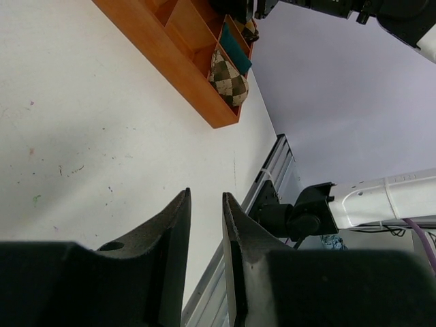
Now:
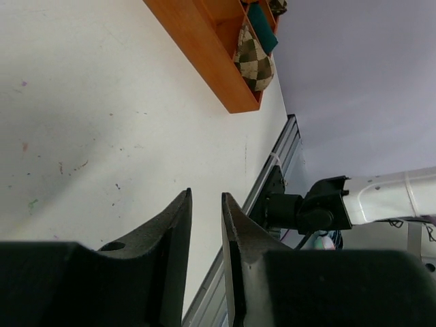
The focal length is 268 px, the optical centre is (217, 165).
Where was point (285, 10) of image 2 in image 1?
[257, 37]
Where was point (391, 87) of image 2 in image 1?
[367, 99]
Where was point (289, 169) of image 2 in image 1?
[283, 185]
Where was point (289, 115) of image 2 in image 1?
[278, 135]
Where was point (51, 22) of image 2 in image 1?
[53, 57]
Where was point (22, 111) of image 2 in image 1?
[30, 124]
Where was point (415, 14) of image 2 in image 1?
[373, 34]
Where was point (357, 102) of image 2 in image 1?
[339, 116]
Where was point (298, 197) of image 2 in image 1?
[288, 205]
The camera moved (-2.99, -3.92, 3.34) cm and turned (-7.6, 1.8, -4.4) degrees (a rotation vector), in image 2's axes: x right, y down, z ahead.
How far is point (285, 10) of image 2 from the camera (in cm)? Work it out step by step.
Match in image 1: (257, 37)
Lens distortion: small
With the camera's turn undone = (257, 37) rotated by (7.6, -1.8, 4.4) degrees = (263, -6)
Disparity in x = 263 − 285 = -22 px
Pixels from centre = 263 − 217 = 46 px
Depth = (focal length × move right − pixels from centre × move ahead) / disparity = (268 × (-2.99) − 46 × 3.34) / (-22) = (-801.32 − 153.64) / (-22) = -954.96 / (-22) = 43.4 cm
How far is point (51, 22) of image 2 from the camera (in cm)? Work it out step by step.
Match in image 1: (53, 57)
Lens distortion: small
With the camera's turn undone = (53, 57) rotated by (7.6, -1.8, 4.4) degrees = (40, -4)
Disparity in y = -4 − 22 = -26 px
Pixels from centre = -4 − 165 = -169 px
Depth = (focal length × move down − pixels from centre × move ahead) / disparity = (268 × (-3.92) − (-169) × 3.34) / (-26) = (-1050.56 − (-564.46)) / (-26) = -486.1 / (-26) = 18.7 cm
